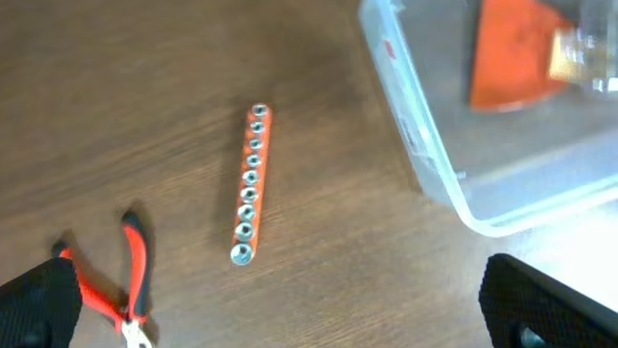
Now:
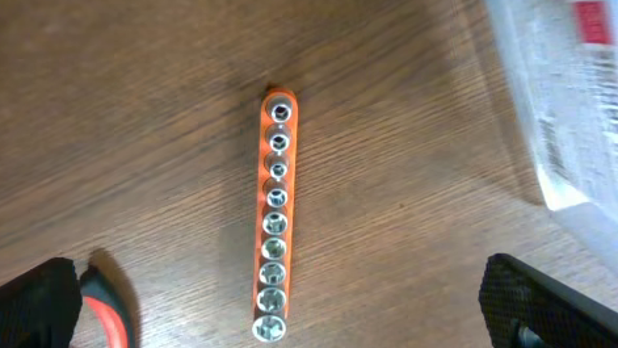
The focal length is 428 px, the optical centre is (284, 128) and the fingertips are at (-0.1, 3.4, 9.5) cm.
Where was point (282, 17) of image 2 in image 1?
[266, 66]
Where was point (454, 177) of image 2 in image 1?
[365, 169]
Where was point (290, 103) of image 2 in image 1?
[266, 108]
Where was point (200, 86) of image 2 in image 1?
[216, 100]
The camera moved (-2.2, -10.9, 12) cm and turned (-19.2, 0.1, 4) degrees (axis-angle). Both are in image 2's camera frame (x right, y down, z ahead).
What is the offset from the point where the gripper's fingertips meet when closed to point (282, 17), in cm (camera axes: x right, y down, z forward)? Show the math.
Match in image 1: (266, 66)
Lens distortion: small
Without the rotation = (266, 66) rotated by (19.2, -0.1, -4) degrees = (253, -92)
Parallax in y = -92 - 17 = -109 px
Pixels from centre = -92 - 128 = -220 px
Depth = (focal length * move down - pixels from centre * move ahead) / parallax = (428 * (-10.9) - (-220) * 12) / (-109) = (-4665.2 - (-2640)) / (-109) = -2025.2 / (-109) = 18.6 cm
Right of the camera = (x - centre x) * depth / focal length = (282 - 284) * 18.6 / 428 = -0.1 cm
Down from the camera = (y - centre y) * depth / focal length = (17 - 128) * 18.6 / 428 = -4.8 cm
From the fingertips = (right, down, depth) - fingertips = (-0.1, -4.8, 18.6) - (-0.1, 3.4, 9.5) = (0.0, -8.2, 9.1) cm
Between the fingers? no
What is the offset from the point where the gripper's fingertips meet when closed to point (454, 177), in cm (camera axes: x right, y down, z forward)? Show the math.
Match in image 1: (365, 169)
Lens distortion: small
Without the rotation = (365, 169) rotated by (19.2, -0.1, -4) degrees = (364, 18)
Parallax in y = 18 - 177 = -159 px
Pixels from centre = 18 - 128 = -110 px
Depth = (focal length * move down - pixels from centre * move ahead) / parallax = (428 * (-10.9) - (-110) * 12) / (-159) = (-4665.2 - (-1320)) / (-159) = -3345.2 / (-159) = 21.0 cm
Right of the camera = (x - centre x) * depth / focal length = (454 - 284) * 21.0 / 428 = 8.3 cm
Down from the camera = (y - centre y) * depth / focal length = (177 - 128) * 21.0 / 428 = 2.4 cm
From the fingertips = (right, down, depth) - fingertips = (8.3, 2.4, 21.0) - (-0.1, 3.4, 9.5) = (8.4, -1.0, 11.5) cm
Between the fingers? no
